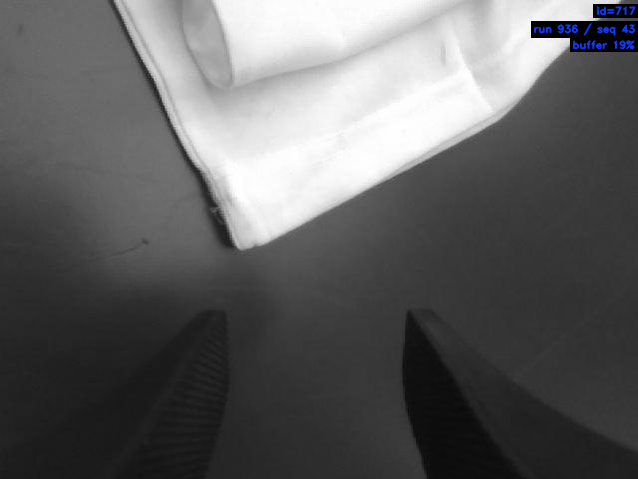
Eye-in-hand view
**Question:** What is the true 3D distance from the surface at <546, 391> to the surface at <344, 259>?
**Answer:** Approximately 4.7in.

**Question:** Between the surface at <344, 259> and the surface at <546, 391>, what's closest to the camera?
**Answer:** The surface at <344, 259>.

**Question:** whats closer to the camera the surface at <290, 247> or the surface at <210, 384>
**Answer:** The surface at <210, 384>.

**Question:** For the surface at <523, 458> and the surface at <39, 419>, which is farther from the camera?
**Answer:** The surface at <39, 419>.

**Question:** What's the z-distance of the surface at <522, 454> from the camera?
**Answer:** Approximately 2.5in.

